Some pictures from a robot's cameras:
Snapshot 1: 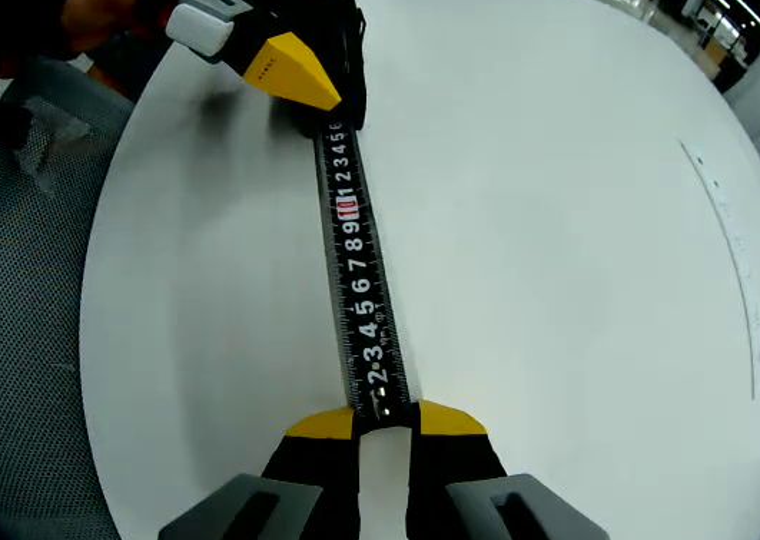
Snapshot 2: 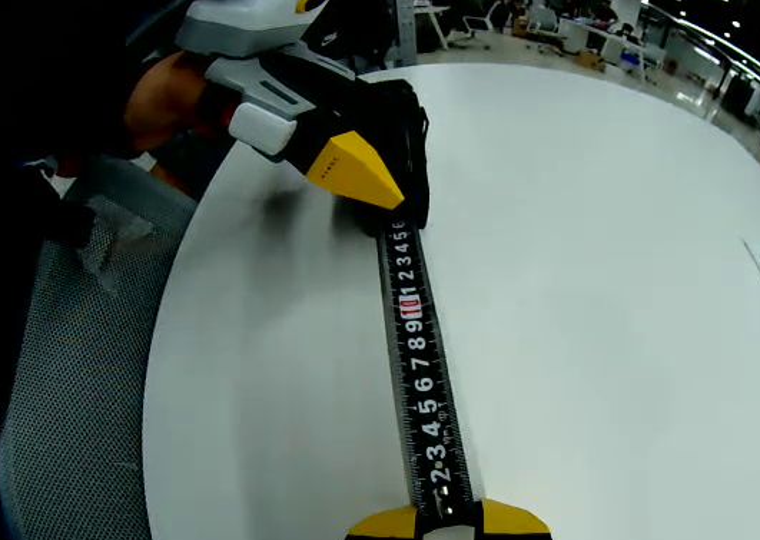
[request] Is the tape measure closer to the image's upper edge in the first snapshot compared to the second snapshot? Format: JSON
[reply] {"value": "yes"}
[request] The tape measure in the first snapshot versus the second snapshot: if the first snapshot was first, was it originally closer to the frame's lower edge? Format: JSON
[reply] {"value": "no"}
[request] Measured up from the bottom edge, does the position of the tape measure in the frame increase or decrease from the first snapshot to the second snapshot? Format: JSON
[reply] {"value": "decrease"}
